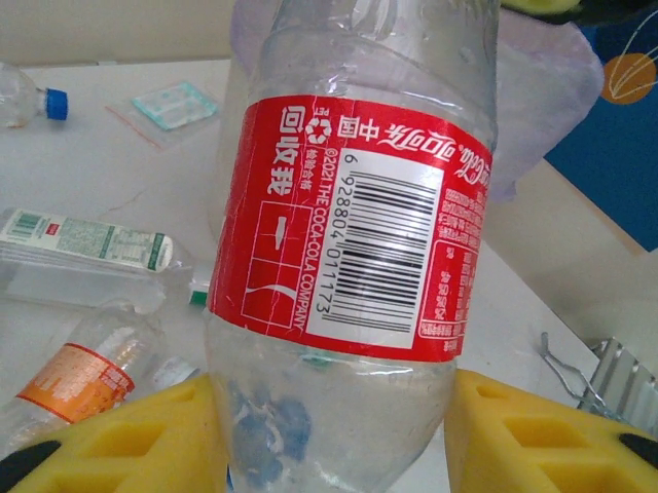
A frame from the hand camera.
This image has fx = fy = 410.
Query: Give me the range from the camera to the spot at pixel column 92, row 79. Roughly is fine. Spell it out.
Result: fifty centimetres
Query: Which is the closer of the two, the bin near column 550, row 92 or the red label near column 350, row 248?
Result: the red label
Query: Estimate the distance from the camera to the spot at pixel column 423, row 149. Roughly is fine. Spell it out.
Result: seven centimetres
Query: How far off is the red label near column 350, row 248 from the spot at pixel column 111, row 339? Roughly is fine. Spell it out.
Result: twenty-seven centimetres
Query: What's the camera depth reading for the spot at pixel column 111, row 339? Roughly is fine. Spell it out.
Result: twenty-eight centimetres
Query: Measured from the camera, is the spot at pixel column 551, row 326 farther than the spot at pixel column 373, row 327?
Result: yes
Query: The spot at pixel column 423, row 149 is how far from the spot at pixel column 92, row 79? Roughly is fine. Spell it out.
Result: fifty-six centimetres
